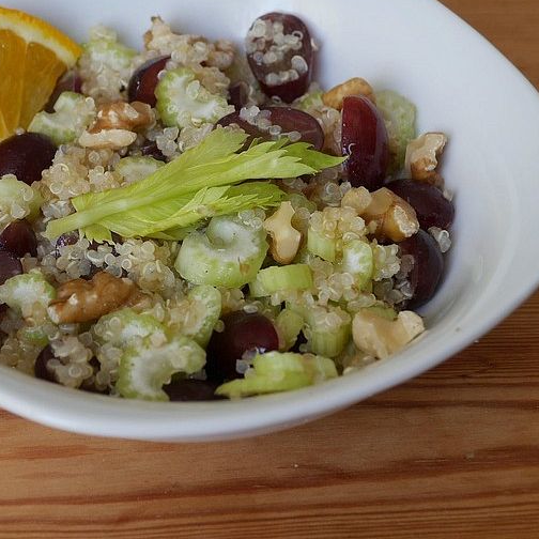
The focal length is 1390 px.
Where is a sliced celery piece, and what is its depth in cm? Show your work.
Position in the image: (279, 374)
Endpoints: (217, 387), (334, 363)
Size in pixels = sqrt((334 - 217)^2 + (387 - 363)^2) = 119 px
Real size ≈ 2.4 cm
Depth = focal length * real size / size in pixels = 1390 * 2.4 / 119 = 28.0 cm
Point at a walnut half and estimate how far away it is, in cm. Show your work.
Position in the image: (92, 298)
Endpoints: (48, 309), (137, 287)
Size in pixels = sqrt((137 - 48)^2 + (309 - 287)^2) = 92 px
Real size ≈ 1.9 cm
Depth = focal length * real size / size in pixels = 1390 * 1.9 / 92 = 28.7 cm
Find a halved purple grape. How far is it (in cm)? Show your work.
Position in the image: (283, 122)
Endpoints: (217, 121), (323, 131)
Size in pixels = sqrt((323 - 217)^2 + (131 - 121)^2) = 106 px
Real size ≈ 2.5 cm
Depth = focal length * real size / size in pixels = 1390 * 2.5 / 106 = 32.8 cm
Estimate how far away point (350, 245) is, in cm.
29.8
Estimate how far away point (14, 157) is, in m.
0.324
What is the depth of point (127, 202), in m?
0.303
